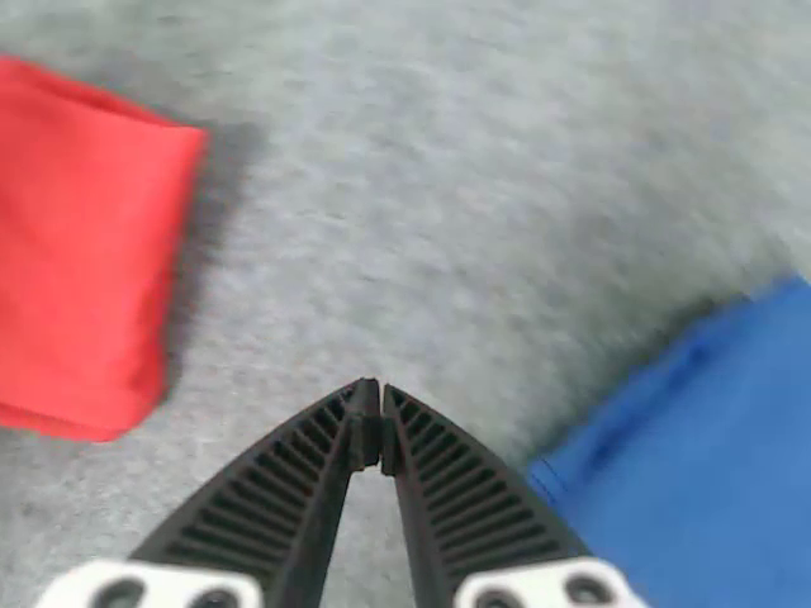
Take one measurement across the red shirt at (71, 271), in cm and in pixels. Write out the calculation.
True span ≈ 15.0 cm
Endpoints: (43, 432), (104, 93)
Span in pixels = √((104 - 43)² + (432 - 93)²) = 344 px
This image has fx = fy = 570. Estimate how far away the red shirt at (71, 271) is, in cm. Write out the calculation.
Distance from the camera = focal length · true span / span in pixels = 570 · 15.0 / 344 = 24.9 cm
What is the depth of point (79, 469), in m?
0.267
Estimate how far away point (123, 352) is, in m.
0.241
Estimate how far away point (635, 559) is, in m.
0.231
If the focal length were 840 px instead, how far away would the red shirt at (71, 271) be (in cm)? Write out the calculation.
Distance from the camera = focal length · true span / span in pixels = 840 · 15.0 / 344 = 36.6 cm
